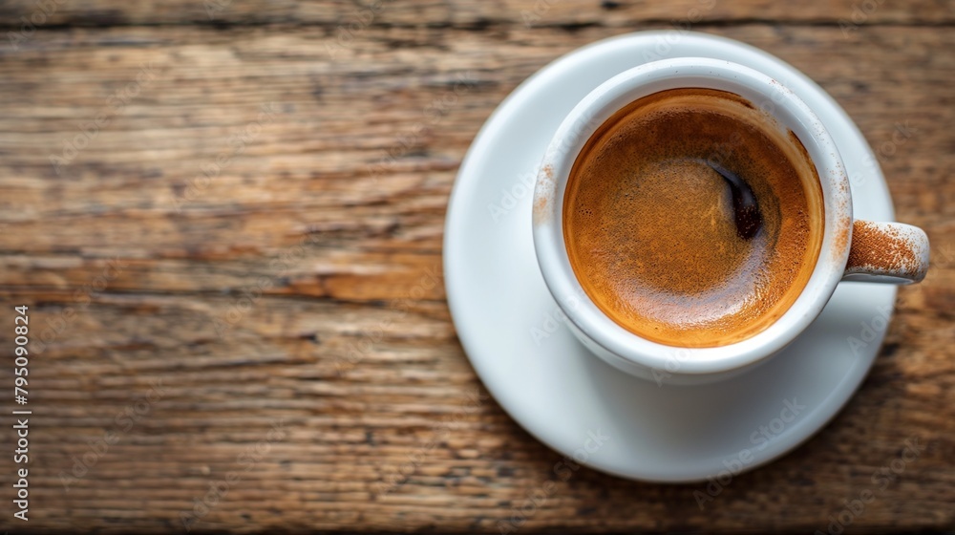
Looking at this photo, what's the depth of the cup handle at (886, 253) (centimetres)? Format: JSON -> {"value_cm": 23.2}
Report the depth value at the white coffee cup at (814, 289). I need it in centimetres. Format: JSON -> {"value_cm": 23.3}
Could you estimate how far the white saucer at (597, 387) is from the camera (centimetres)? Format: JSON -> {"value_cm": 27.0}
Find the depth of pixel (347, 443). I need it in centimetres. Format: JSON -> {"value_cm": 30.9}
What's the distance from my viewpoint to pixel (356, 248) (centimetres)? Format: JSON -> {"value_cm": 31.0}
Quick one: depth of pixel (25, 183) (centimetres)? Format: JSON -> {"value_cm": 32.2}
What distance separates pixel (764, 14) from the camera (centimetres)? Format: JSON -> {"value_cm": 31.4}
How far does the white coffee cup at (814, 289) sit from the white saucer at (597, 387) (centimetres)? Format: JSON -> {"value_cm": 6.6}
